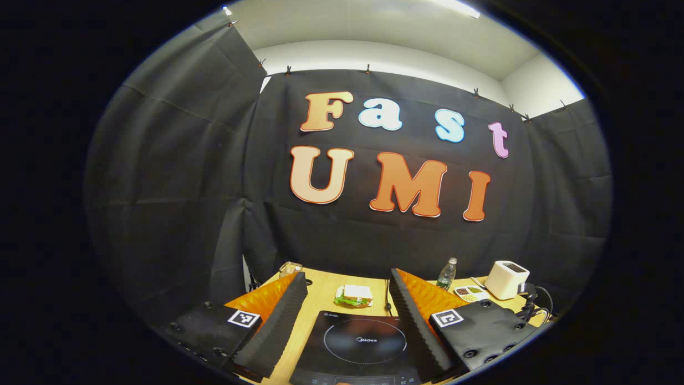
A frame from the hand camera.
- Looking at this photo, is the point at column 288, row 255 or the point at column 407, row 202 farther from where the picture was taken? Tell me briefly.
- The point at column 288, row 255 is more distant.
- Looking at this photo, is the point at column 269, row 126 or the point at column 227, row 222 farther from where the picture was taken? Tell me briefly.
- The point at column 269, row 126 is more distant.
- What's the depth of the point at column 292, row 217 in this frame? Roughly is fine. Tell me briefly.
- Approximately 869mm.
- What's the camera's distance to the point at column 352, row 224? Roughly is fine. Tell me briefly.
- Approximately 834mm.
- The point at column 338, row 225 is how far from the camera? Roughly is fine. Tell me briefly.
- Estimated at 845mm.
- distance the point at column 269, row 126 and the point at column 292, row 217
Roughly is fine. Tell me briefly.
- 586mm or so.
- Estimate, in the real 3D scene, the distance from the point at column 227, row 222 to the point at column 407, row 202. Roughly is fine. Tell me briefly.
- 859mm or so.
